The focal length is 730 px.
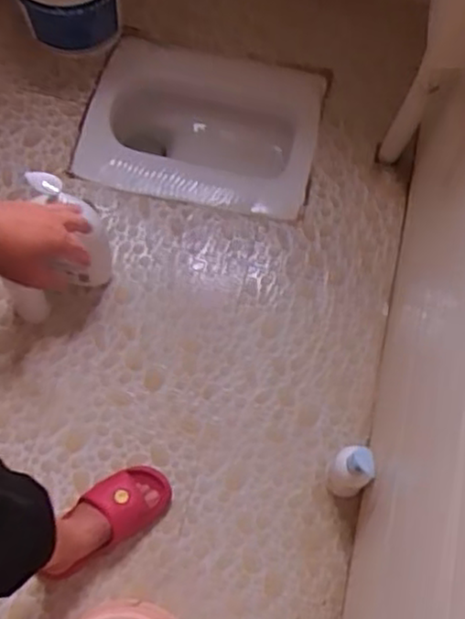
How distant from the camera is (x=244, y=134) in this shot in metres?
1.572

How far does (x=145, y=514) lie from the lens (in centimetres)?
123.0

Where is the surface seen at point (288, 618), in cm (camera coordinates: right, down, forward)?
(9.2, 50.2, 120.6)

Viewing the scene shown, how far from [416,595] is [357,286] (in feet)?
1.957

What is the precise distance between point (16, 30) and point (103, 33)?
199 millimetres

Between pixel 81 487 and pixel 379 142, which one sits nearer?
pixel 81 487

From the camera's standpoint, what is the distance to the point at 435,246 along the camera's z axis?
1361 mm

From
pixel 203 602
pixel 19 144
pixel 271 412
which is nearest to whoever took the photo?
pixel 203 602

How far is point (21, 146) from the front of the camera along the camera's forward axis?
151.9 centimetres

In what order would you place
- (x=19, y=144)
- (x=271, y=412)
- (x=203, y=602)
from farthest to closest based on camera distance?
(x=19, y=144) > (x=271, y=412) > (x=203, y=602)

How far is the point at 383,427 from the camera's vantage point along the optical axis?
1.485 m

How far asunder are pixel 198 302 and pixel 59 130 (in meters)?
0.484

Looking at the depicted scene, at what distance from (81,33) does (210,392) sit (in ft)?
2.627

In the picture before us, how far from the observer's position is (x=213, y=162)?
1542 millimetres

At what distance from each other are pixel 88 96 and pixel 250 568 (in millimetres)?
993

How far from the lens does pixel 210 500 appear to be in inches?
50.66

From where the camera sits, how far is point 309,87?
1.555 m

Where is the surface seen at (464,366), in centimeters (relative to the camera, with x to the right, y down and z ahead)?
(44.6, 11.0, 138.7)

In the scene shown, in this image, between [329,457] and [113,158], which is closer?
[329,457]

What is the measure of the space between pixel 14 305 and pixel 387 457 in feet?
2.578

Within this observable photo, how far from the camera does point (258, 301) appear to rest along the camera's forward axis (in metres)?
1.407

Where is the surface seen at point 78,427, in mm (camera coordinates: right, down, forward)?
(-275, 209, 1322)
